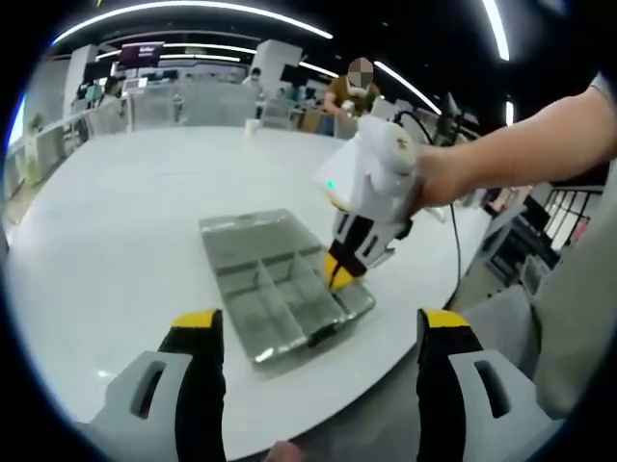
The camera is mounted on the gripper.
- whether the surface at <325, 66> is farther from the viewer than the surface at <473, 227>
Answer in JSON.
- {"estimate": true}
- From this vantage point, how far off is the surface at <221, 225>, in centimeters? Answer in JSON.
- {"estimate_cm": 30.5}
- What's the distance from my viewpoint to the surface at <293, 90>, in centimeters? Answer in JSON.
- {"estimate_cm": 348.4}
- Seen from the camera, which is farther off, the surface at <378, 105> or the surface at <203, 141>? Answer in JSON.
- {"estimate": "surface at <378, 105>"}
- Tell me the distance between the camera and the surface at <485, 218>. Give it in centimeters. Answer in JSON.
- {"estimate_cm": 110.1}
